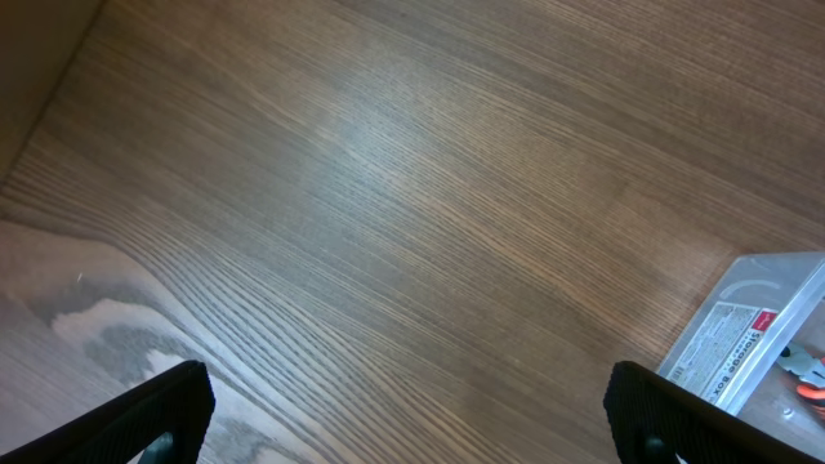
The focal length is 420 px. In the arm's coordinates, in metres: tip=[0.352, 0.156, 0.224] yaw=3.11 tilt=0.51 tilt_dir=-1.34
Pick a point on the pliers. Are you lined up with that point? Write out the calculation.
Pliers: pixel (794, 361)
Spot straight below the gripper: (454, 286)
Offset right in the image ≈ 0.243 m
Offset up in the image ≈ -0.048 m
Image right, in the arm's axes = (cos(yaw), sin(yaw)) = (cos(3.11), sin(3.11)) = (-1.000, 0.032)
Image up, in the arm's axes = (-sin(yaw), cos(yaw)) = (-0.032, -1.000)
Move = offset right × image right + offset up × image up = 0.243 × (-1.000, 0.032) + (-0.048) × (-0.032, -1.000) = (-0.241, 0.056) m
Goal = tip + move = (0.352, 0.156) + (-0.241, 0.056) = (0.111, 0.212) m
Distance to move = √((-0.241)² + 0.056²) = 0.247 m
Lined up (within 0.02 m)? 0.247 ≥ 0.02, so no
